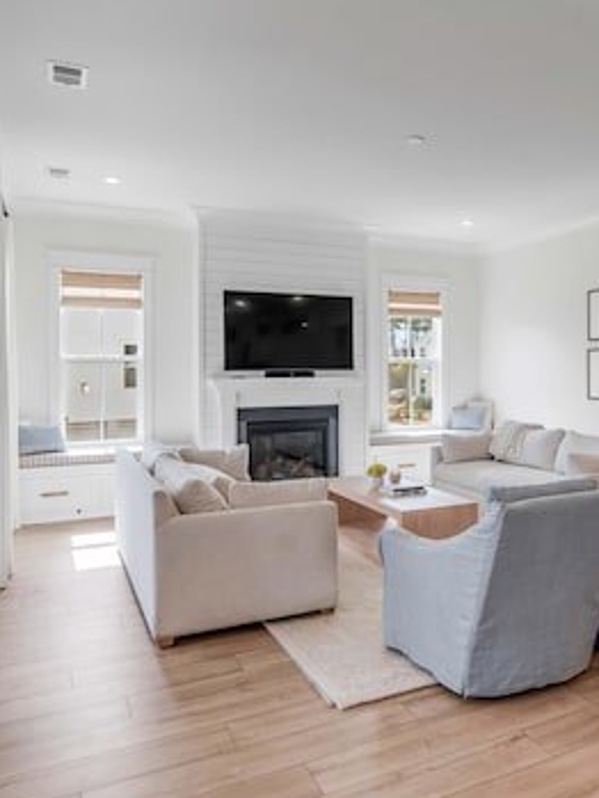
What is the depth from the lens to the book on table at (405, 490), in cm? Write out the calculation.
Edges: (379, 492), (426, 487)
True size parallel to the image plane ≈ 33.0 cm
Apparent size = √((426 - 379)² + (492 - 487)²) = 47 px
Focal length ≈ 700 px
Distance from the camera = focal length × true size / apparent size = 700 × 33.0 / 47 = 491.5 cm
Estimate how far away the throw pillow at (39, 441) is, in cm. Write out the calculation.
Edges: (18, 439), (64, 439)
True size parallel to the image plane ≈ 40.3 cm
Apparent size = 64 - 18 = 46 px
Distance from the camera = focal length × true size / apparent size = 700 × 40.3 / 46 = 613.3 cm
